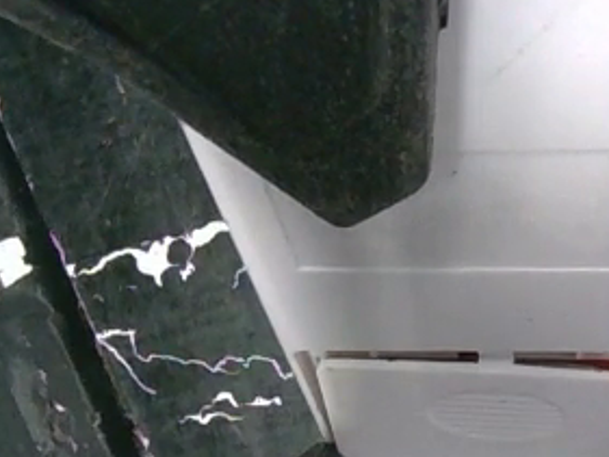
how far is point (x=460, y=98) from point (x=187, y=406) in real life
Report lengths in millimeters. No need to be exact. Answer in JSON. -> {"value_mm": 172}
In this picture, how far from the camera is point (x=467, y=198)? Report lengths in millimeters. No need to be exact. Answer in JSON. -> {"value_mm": 101}
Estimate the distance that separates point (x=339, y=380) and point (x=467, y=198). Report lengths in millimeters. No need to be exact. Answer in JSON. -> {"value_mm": 36}
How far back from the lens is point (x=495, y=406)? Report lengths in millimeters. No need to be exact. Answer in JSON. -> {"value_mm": 124}
